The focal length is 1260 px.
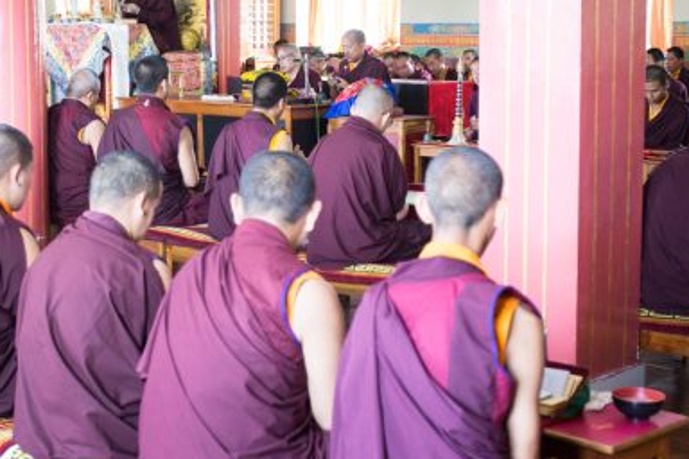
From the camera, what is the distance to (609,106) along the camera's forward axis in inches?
177

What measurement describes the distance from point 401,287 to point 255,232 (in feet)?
1.64

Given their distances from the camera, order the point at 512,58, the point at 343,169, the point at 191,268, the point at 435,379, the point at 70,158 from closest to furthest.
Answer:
1. the point at 435,379
2. the point at 191,268
3. the point at 512,58
4. the point at 343,169
5. the point at 70,158

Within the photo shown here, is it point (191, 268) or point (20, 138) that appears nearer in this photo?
point (191, 268)

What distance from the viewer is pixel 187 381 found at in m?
2.96

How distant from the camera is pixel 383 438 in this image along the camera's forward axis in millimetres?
2613

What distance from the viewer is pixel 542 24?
440cm

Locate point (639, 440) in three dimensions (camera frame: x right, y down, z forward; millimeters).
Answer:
(720, 516, 3169)

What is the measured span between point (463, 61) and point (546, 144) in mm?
8165

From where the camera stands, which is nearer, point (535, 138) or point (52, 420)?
point (52, 420)

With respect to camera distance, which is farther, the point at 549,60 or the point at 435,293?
the point at 549,60

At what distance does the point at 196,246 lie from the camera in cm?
660

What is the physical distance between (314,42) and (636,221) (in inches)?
508

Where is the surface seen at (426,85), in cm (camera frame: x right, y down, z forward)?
(59, -105, 922)

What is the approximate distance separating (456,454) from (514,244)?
2.12m

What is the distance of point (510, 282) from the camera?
15.2 feet

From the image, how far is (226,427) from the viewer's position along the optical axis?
2.96 m

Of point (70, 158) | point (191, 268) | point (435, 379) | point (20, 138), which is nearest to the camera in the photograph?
point (435, 379)

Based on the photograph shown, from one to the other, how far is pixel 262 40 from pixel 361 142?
12131mm

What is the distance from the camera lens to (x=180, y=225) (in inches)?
281

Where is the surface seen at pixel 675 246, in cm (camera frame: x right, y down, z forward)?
(135, 7, 527)

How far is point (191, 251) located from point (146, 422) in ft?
11.6

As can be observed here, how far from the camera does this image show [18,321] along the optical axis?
11.3 ft
